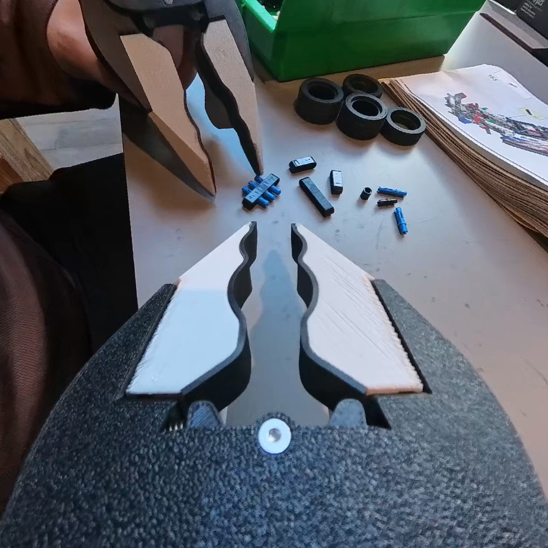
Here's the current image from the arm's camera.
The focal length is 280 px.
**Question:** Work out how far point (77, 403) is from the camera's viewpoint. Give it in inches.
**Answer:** 2.5

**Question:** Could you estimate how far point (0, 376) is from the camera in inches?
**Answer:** 6.2

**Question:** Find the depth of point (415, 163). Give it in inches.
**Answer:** 10.2

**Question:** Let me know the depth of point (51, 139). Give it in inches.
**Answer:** 42.6

